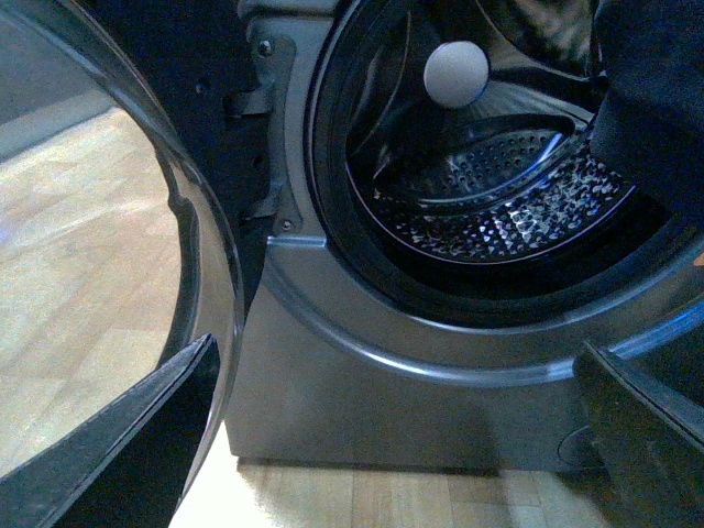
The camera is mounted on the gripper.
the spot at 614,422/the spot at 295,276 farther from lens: The spot at 295,276
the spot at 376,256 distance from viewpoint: 45.5 centimeters
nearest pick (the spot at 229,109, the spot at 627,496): The spot at 627,496
